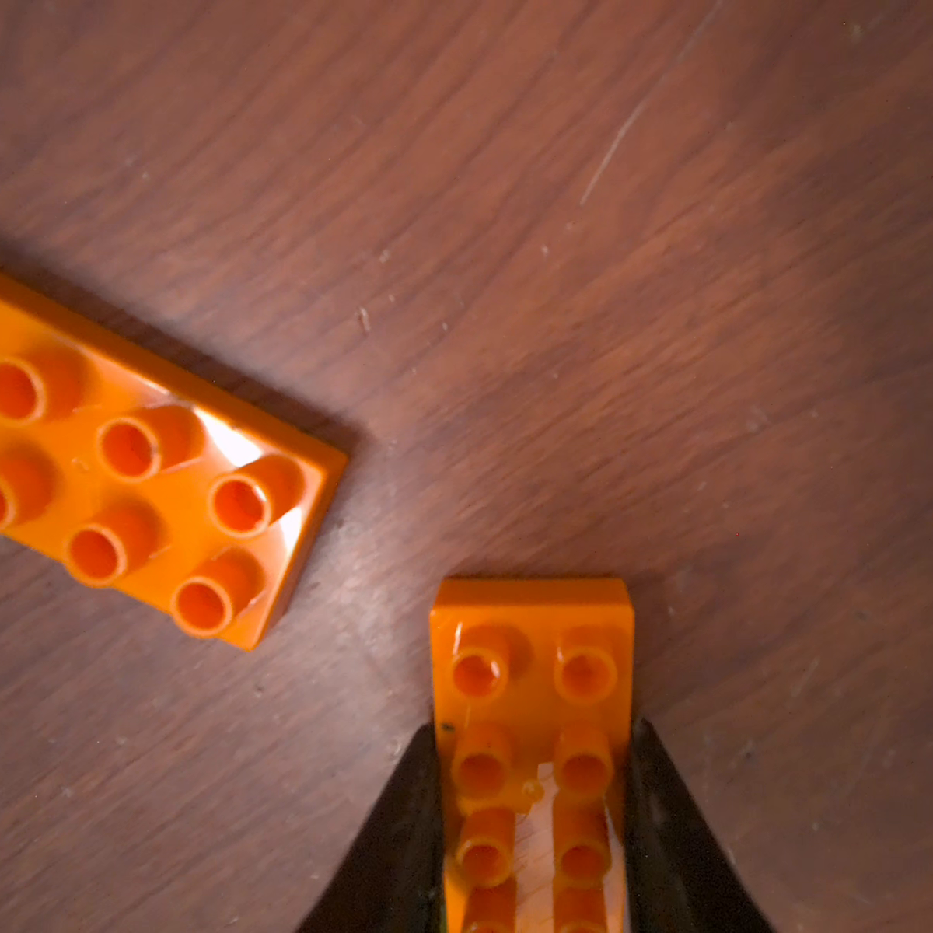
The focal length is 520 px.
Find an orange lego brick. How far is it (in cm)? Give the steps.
Pixel: (18, 416)
Endpoints: (27, 545), (125, 340)
Apparent span = √((125 − 27)² + (545 − 340)²) = 227 px
True span ≈ 3.4 cm
Depth = focal length × true span / apparent span = 520 × 3.4 / 227 = 7.8 cm
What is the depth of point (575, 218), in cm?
7.9
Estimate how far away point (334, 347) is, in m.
0.084
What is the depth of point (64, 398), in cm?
7.4
